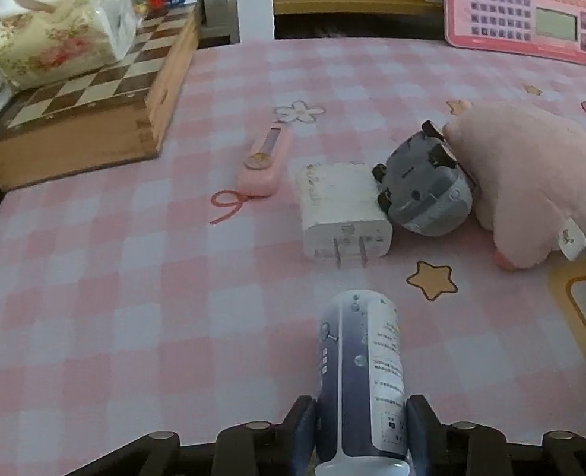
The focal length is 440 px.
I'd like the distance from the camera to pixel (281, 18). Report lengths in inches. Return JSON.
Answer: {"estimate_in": 20.5}
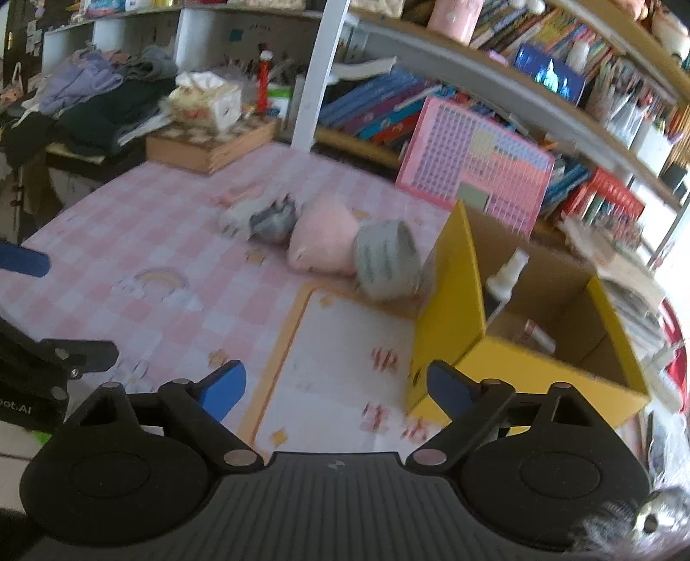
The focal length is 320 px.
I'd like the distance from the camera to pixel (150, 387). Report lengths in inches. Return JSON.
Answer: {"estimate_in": 8.6}
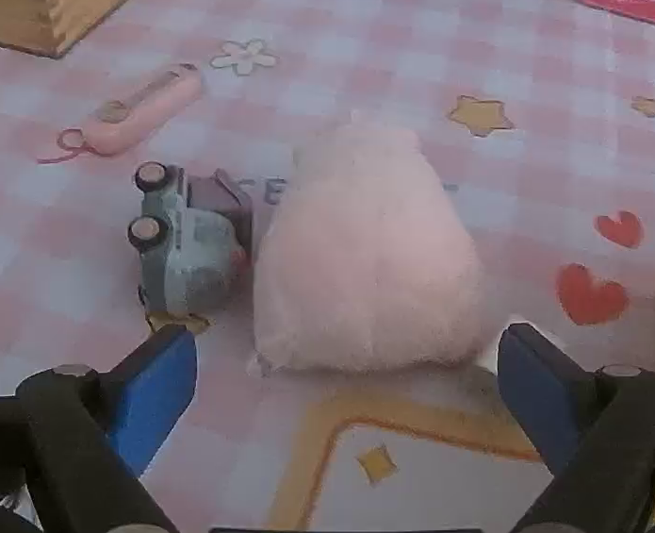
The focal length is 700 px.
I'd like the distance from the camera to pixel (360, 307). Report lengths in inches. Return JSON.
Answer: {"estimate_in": 8.7}
